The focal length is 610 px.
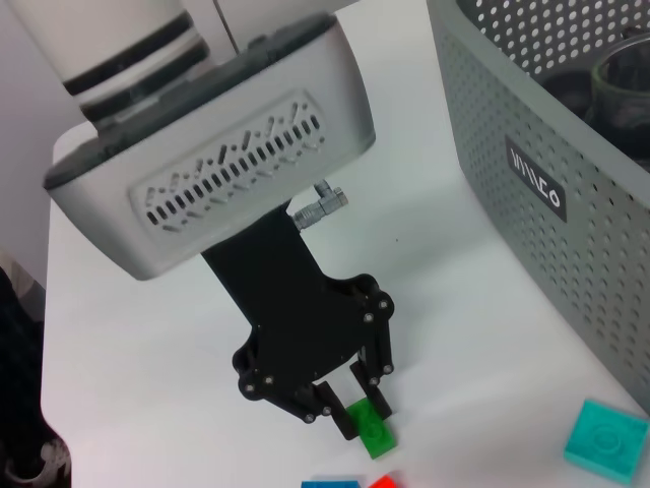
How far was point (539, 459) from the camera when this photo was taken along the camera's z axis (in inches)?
12.44

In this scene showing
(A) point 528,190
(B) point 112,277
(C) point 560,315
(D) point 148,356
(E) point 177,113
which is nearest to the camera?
(E) point 177,113

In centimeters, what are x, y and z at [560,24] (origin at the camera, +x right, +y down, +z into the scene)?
(16.8, -16.3, 45.8)

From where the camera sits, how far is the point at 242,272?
253 millimetres

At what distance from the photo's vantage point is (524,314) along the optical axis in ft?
1.228

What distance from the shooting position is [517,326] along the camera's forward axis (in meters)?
0.370

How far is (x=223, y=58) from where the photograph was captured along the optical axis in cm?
76.6

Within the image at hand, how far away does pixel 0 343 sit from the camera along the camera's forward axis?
118.6 centimetres

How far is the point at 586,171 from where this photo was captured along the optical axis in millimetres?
252

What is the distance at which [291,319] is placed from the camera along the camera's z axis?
273mm

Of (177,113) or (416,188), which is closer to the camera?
(177,113)

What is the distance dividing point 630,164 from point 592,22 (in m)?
0.292

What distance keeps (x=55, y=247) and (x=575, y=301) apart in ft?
1.482

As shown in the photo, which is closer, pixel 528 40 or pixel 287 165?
pixel 287 165

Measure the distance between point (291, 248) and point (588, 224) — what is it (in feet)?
0.426

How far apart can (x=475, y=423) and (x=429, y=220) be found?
0.161 meters

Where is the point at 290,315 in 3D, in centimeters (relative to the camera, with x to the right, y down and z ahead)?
(-1.8, 3.0, 27.1)

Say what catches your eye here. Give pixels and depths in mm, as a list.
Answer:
- small green block (371, 427): 345 mm
- black label (534, 178): 304 mm
